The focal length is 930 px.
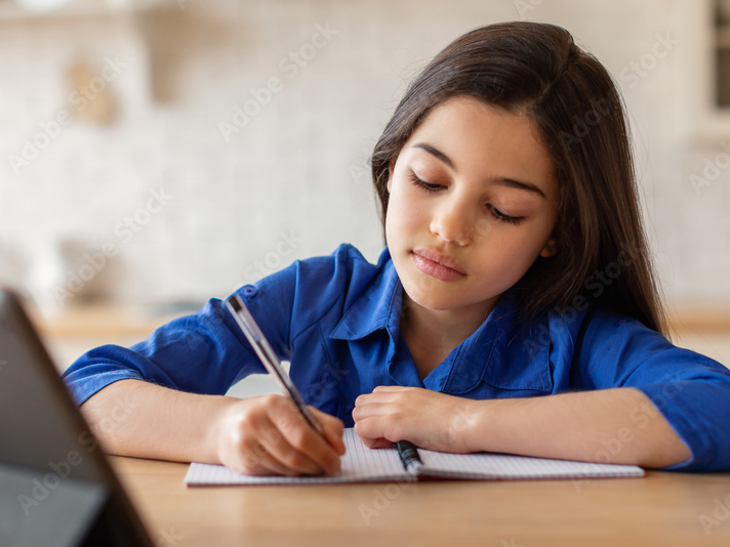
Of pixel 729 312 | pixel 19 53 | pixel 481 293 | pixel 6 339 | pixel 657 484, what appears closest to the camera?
pixel 6 339

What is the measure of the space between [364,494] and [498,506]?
0.12m

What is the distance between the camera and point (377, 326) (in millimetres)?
1312

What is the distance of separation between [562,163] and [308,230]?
213cm

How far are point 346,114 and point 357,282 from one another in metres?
1.95

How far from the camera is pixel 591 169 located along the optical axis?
1.23m

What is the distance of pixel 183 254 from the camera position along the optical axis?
11.0 feet

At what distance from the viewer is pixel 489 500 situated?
80cm

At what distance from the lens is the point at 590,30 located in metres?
3.17

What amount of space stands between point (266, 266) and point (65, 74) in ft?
3.30

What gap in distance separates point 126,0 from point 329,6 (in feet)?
2.26

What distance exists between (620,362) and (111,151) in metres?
2.54

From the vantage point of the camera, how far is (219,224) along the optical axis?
3315mm

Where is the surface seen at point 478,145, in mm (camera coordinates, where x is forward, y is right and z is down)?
(1153, 139, -157)

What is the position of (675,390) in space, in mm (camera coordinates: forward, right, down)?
(980, 323, 123)

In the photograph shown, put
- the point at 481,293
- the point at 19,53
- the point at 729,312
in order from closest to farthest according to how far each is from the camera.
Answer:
the point at 481,293 → the point at 729,312 → the point at 19,53

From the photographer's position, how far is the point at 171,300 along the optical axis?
3.23m

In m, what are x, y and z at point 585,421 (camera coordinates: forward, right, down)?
(0.95, 0.23, 0.15)

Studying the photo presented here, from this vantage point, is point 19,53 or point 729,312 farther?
point 19,53

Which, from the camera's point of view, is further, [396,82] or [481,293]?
[396,82]

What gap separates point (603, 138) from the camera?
1.24 meters

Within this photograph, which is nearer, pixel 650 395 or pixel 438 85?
pixel 650 395

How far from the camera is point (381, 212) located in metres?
1.47
